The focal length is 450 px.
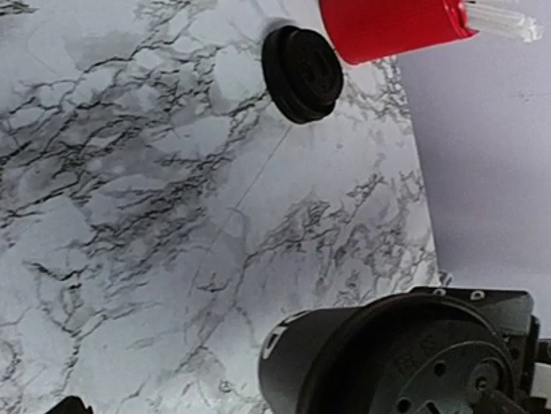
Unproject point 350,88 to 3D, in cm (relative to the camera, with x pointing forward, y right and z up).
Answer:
(49.5, 8.4, 13.4)

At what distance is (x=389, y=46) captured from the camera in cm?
45.9

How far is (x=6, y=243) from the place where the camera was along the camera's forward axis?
188 mm

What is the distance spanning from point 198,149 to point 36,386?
0.584ft

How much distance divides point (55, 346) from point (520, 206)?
2.245 ft

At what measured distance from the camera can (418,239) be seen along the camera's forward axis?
628 mm

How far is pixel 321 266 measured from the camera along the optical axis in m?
0.407

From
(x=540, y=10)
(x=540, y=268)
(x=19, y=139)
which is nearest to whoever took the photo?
(x=19, y=139)

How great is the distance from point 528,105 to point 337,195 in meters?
0.397

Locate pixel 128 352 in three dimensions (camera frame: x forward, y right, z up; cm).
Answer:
(23.7, -8.2, -8.2)

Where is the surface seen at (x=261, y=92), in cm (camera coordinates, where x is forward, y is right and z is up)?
(36.0, -1.1, 9.3)

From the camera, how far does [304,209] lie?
394mm

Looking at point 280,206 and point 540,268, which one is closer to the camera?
point 280,206

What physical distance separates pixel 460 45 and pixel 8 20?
0.651 m

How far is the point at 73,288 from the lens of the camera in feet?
0.706

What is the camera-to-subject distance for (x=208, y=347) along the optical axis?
0.287m

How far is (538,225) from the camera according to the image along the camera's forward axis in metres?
0.649

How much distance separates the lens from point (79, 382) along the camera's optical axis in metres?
0.209

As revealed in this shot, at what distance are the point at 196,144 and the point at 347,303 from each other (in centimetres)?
23.2

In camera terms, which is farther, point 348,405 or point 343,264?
point 343,264

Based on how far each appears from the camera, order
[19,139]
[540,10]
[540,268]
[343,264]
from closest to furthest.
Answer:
[19,139] → [343,264] → [540,10] → [540,268]

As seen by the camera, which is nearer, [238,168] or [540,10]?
[238,168]

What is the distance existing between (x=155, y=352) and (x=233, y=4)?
268mm
